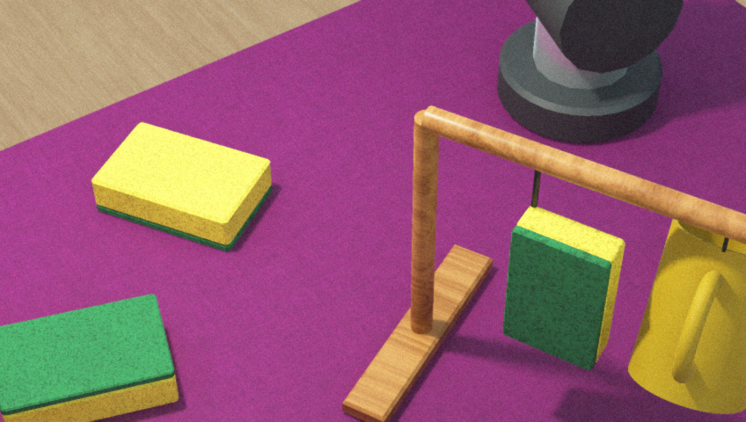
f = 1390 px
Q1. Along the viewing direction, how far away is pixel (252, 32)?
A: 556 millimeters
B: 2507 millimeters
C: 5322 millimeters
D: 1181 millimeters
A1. B

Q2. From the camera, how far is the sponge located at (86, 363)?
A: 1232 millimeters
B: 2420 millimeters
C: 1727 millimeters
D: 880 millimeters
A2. D

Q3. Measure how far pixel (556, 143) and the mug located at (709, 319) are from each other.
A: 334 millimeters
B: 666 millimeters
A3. A

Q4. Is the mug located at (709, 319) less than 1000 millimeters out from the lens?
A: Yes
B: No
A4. A

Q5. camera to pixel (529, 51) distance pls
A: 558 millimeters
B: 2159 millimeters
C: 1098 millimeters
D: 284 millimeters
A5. C

